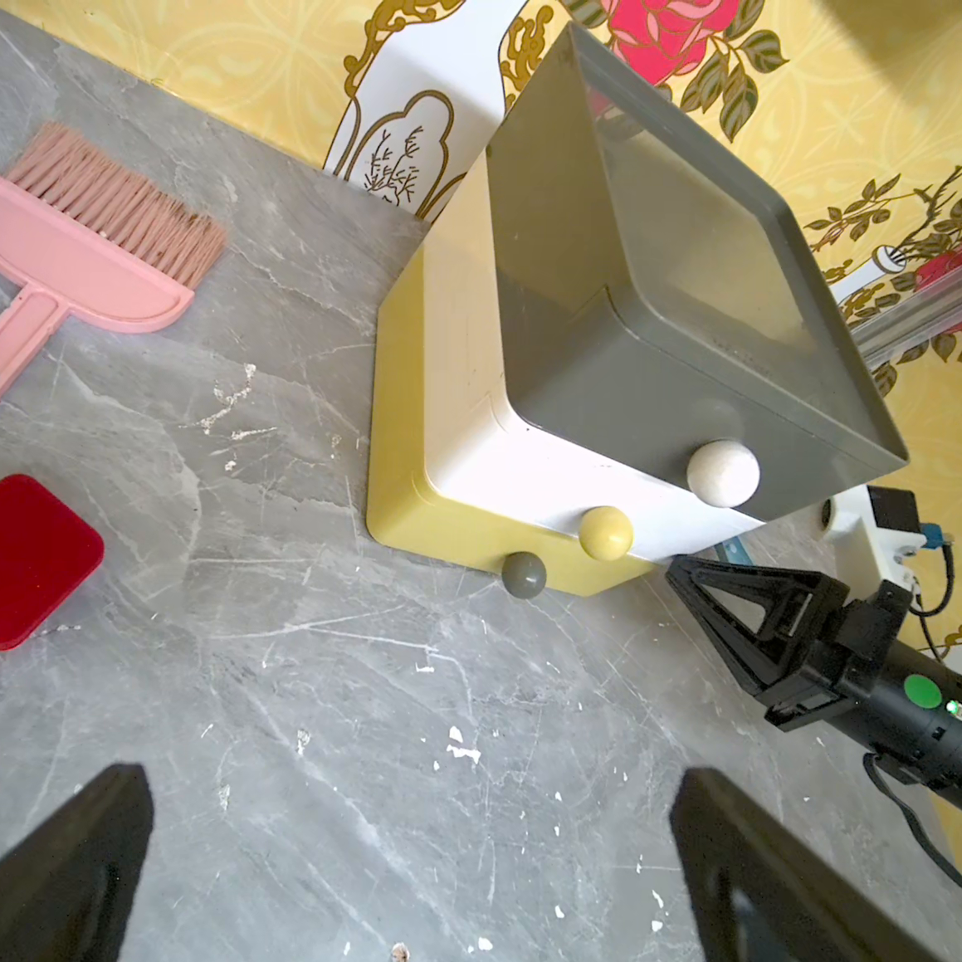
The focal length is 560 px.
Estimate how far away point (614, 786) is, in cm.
37.3
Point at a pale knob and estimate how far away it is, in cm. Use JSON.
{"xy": [721, 471], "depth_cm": 24.6}
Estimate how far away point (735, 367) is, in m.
0.217
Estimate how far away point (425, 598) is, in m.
0.359
